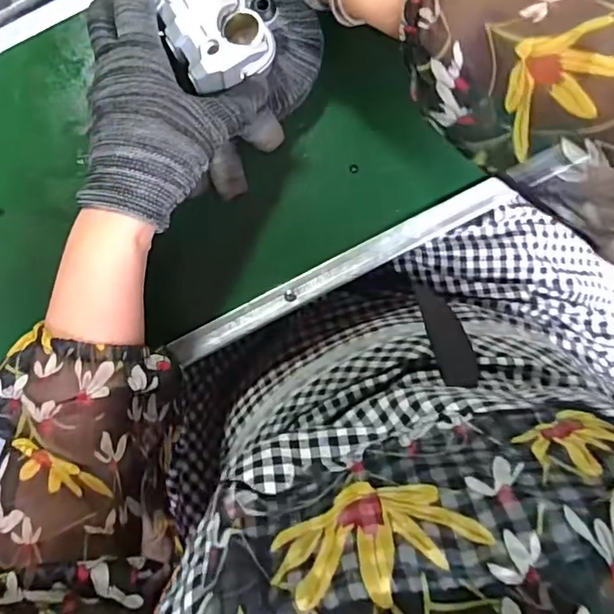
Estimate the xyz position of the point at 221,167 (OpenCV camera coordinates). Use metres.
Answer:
(-0.057, -0.093, 0.350)

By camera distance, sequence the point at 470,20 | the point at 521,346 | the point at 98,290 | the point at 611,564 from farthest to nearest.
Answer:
the point at 521,346 → the point at 98,290 → the point at 470,20 → the point at 611,564

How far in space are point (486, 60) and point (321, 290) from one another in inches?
7.09

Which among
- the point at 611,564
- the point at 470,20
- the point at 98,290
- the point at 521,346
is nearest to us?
the point at 611,564

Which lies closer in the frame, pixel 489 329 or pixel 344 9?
pixel 344 9

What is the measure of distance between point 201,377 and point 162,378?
19.0 centimetres

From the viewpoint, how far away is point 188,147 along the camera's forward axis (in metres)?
0.278

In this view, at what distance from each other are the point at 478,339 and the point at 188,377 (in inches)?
9.48

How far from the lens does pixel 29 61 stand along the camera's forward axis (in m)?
0.355

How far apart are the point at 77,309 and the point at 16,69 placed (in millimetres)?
217

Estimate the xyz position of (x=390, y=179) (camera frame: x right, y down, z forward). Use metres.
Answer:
(0.054, -0.089, 0.382)

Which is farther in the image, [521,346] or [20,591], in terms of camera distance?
[521,346]

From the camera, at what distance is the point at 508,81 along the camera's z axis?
249mm

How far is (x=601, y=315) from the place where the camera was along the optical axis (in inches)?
19.13

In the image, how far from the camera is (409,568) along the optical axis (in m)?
0.209

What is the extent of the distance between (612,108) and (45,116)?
343 millimetres

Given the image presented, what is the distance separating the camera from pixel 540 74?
0.239 m

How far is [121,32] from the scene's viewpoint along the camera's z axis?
260mm

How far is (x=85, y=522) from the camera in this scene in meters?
0.276

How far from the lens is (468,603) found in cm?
20.2

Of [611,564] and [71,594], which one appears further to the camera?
[71,594]

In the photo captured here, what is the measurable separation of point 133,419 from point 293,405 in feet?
0.422

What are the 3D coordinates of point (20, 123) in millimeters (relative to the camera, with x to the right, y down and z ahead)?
(-212, -134, 360)
